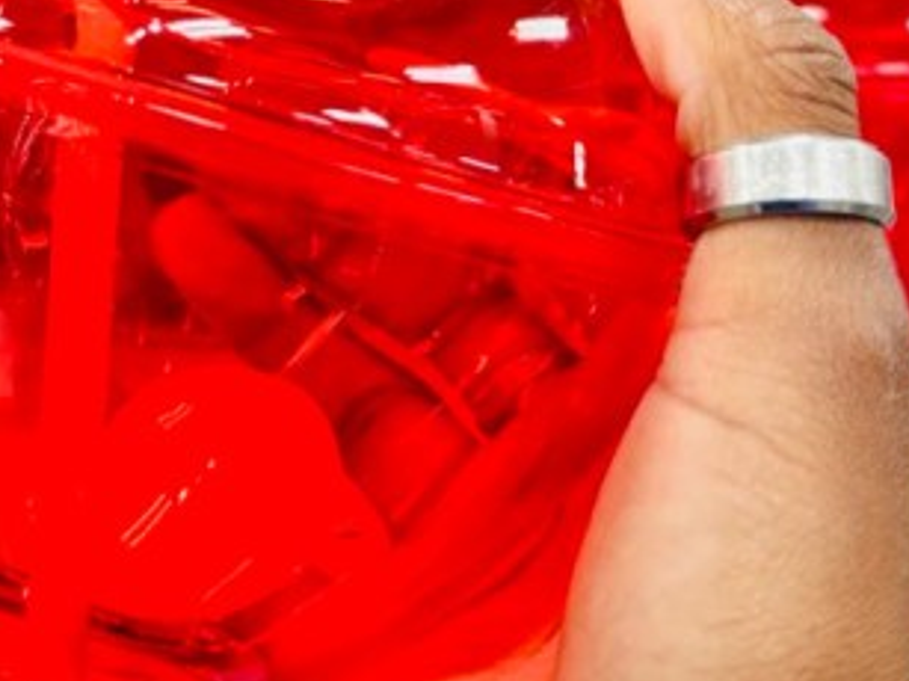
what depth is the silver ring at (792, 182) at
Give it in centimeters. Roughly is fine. 39
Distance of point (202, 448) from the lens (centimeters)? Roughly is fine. 40
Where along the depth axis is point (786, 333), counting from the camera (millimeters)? 386
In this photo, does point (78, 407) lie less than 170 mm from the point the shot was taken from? no
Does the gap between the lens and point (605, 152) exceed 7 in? yes
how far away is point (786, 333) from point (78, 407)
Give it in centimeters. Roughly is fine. 8
